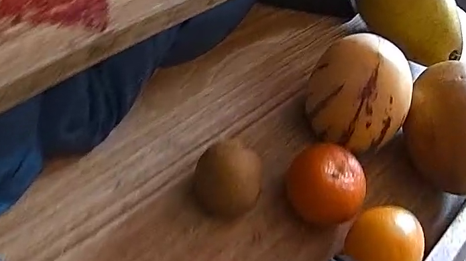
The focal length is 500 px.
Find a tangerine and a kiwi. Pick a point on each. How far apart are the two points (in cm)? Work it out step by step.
Tangerine: pixel (326, 183), depth ≈ 18.4 cm
Kiwi: pixel (226, 169), depth ≈ 18.4 cm
Difference in the image plane ≈ 3.9 cm
Depth difference = 18.4 − 18.4 = 0.0 cm
Total distance = √(difference in the image plane² + depth difference²) = √(3.9² + 0.0²) = 3.9 cm
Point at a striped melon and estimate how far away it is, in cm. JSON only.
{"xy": [357, 92], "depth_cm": 19.3}
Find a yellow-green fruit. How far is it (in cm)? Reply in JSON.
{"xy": [410, 11], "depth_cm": 23.6}
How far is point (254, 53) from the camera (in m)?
0.25
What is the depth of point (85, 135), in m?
0.20
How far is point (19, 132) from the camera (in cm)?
17.5
